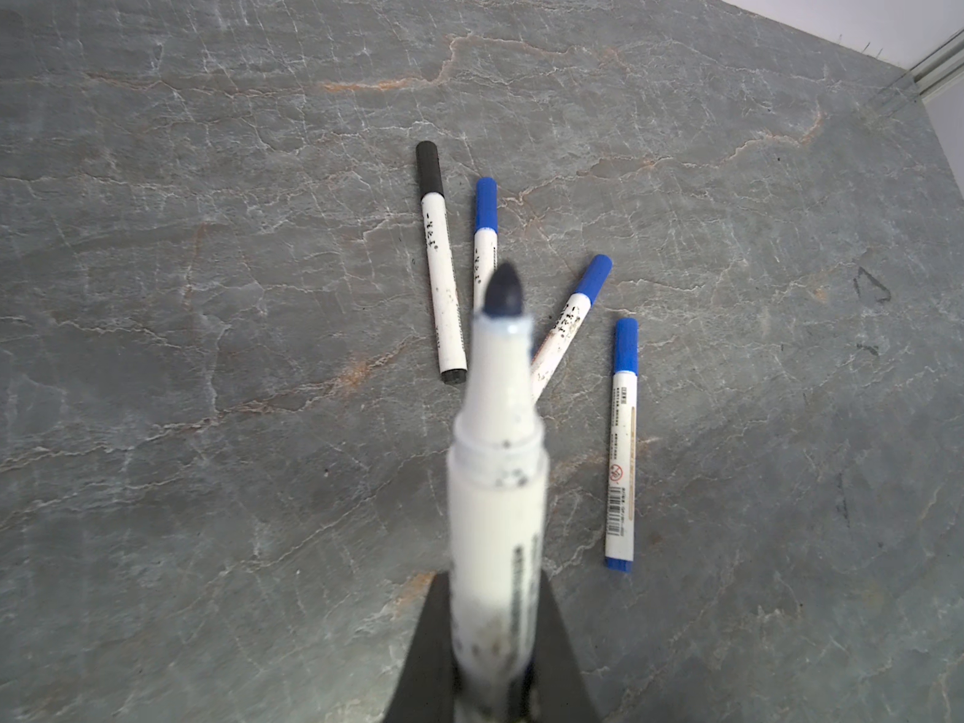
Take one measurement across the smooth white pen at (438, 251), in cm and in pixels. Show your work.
Physical size ≈ 13.7 cm
Endpoints: (425, 141), (455, 383)
Size in pixels = √((455 - 425)² + (383 - 141)²) = 244 px
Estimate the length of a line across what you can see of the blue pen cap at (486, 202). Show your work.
Physical size ≈ 3.1 cm
Endpoints: (486, 177), (486, 227)
Size in pixels = 227 - 177 = 50 px
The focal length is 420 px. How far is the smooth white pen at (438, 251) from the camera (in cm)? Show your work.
Distance = focal length · physical size / size in pixels = 420 · 13.7 / 244 = 23.6 cm
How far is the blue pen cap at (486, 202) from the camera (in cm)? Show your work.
Distance = focal length · physical size / size in pixels = 420 · 3.1 / 50 = 26.0 cm
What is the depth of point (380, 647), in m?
0.184
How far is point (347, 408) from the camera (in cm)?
20.5
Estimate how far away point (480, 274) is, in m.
0.237
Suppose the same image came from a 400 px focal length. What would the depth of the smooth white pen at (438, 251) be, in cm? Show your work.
Distance = focal length · physical size / size in pixels = 400 · 13.7 / 244 = 22.5 cm
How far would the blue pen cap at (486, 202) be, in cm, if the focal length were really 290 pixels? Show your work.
Distance = focal length · physical size / size in pixels = 290 · 3.1 / 50 = 18.0 cm
